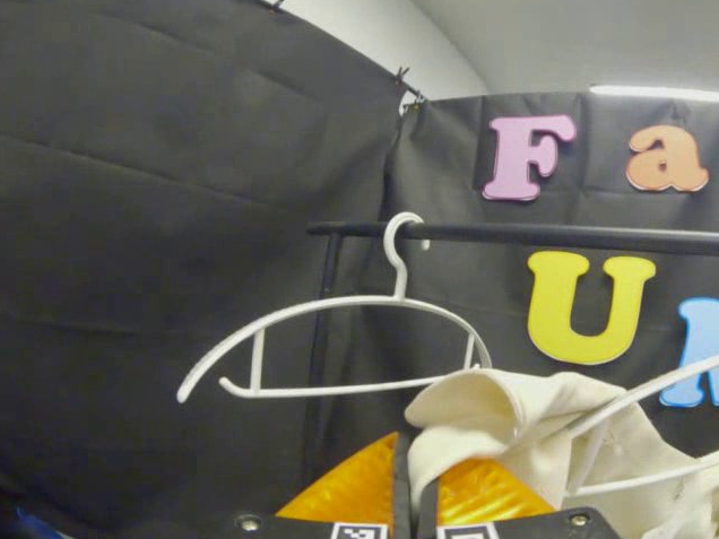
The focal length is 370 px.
Question: Guess how far pixel (x=679, y=312) is from the lens. Report lengths in cm. Leave out the unit.
Answer: 59

Question: Guess how far the rail at (x=629, y=240) is from the lens. Report lengths in cm. Leave out the unit.
Answer: 20

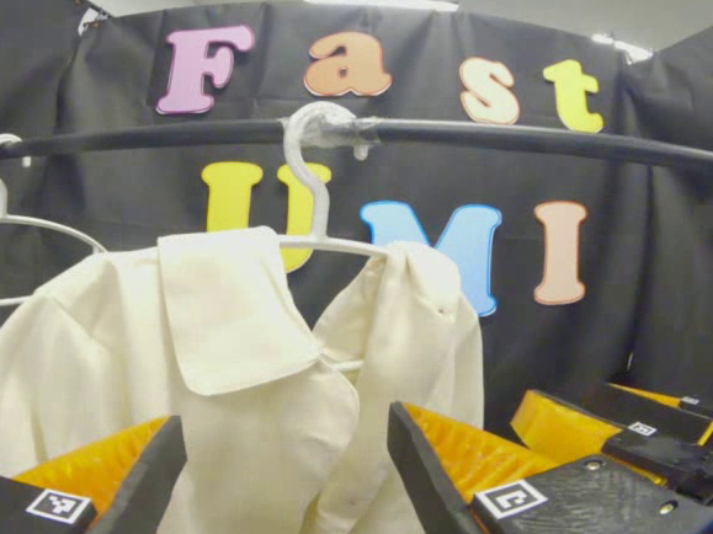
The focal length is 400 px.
Question: Guess how far the cream shirt at (x=230, y=388) is from the lens. Report lengths in cm. Leave out the unit.
Answer: 19

Question: Guess how far pixel (x=193, y=14) is from the lens. Report lengths in cm. Leave out the unit.
Answer: 94

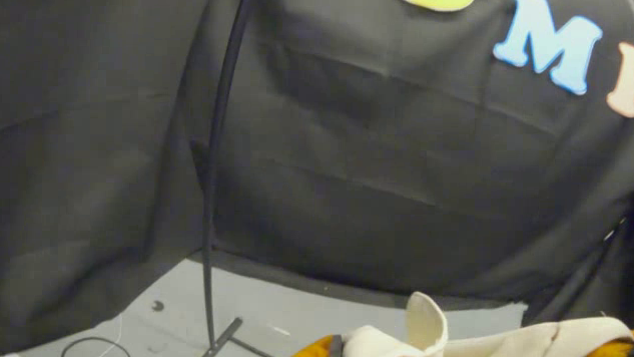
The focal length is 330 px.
Question: Guess how far pixel (x=599, y=223) is from the lens. Report lengths in cm. Leave out the unit.
Answer: 90

Question: Guess how far pixel (x=297, y=37) is from the lens. Report lengths in cm. Leave out the unit.
Answer: 87

